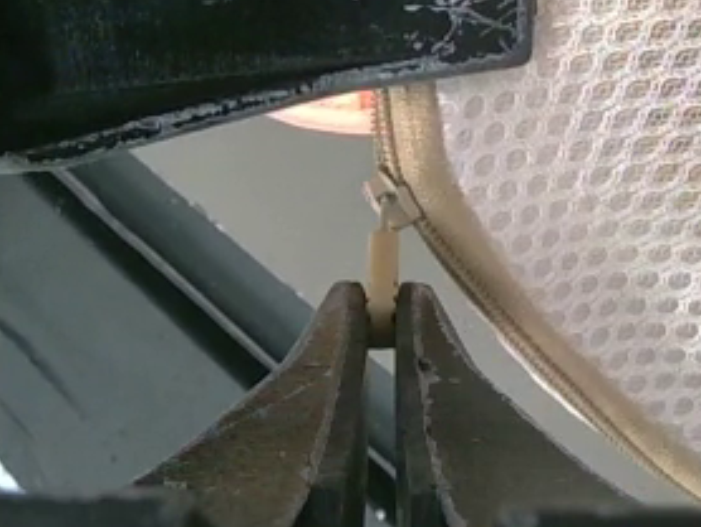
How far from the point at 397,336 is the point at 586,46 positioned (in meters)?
0.049

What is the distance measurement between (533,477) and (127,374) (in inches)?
12.01

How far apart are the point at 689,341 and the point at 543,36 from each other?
50 millimetres

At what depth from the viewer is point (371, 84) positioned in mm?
136

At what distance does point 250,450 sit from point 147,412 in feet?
0.942

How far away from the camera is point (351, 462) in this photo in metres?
0.084

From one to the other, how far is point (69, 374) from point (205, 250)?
0.269 ft

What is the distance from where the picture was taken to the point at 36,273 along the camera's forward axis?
15.47 inches

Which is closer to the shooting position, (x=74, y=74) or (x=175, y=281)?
(x=74, y=74)

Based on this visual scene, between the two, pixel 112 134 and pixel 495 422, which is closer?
pixel 495 422

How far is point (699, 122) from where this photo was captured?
5.15 inches

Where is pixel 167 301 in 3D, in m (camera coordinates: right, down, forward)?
(-0.064, 0.013, 0.357)

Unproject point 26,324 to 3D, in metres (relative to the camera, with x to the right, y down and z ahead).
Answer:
(-0.127, 0.023, 0.400)

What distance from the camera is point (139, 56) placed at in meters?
0.126

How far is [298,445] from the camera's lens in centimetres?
8.8

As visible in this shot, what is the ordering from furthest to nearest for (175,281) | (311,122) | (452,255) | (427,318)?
(175,281) → (311,122) → (452,255) → (427,318)

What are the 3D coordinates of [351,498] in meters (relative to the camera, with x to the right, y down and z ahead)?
(0.000, 0.017, 0.076)

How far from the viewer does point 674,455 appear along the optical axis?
150 millimetres

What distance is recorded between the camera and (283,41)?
0.130 meters

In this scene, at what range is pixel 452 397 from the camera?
0.099 meters

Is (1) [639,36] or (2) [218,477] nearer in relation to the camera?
(2) [218,477]

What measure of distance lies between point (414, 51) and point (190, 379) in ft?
0.774

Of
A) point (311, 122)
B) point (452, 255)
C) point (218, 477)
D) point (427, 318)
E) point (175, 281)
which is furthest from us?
point (175, 281)
